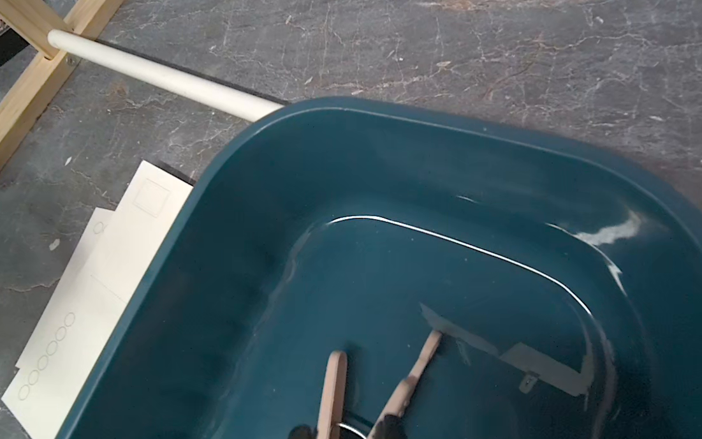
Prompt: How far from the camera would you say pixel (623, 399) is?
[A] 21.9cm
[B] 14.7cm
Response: B

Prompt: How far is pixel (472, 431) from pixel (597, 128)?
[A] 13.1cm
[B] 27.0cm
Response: A

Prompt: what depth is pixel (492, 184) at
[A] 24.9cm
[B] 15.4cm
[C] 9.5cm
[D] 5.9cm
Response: B

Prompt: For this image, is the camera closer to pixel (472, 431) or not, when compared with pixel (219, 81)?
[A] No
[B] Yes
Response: B

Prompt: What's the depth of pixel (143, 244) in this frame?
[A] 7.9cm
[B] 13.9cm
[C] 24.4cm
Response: C

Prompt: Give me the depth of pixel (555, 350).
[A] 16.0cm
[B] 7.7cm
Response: A

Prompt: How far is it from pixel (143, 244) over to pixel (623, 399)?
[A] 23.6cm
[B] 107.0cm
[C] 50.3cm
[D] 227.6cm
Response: A

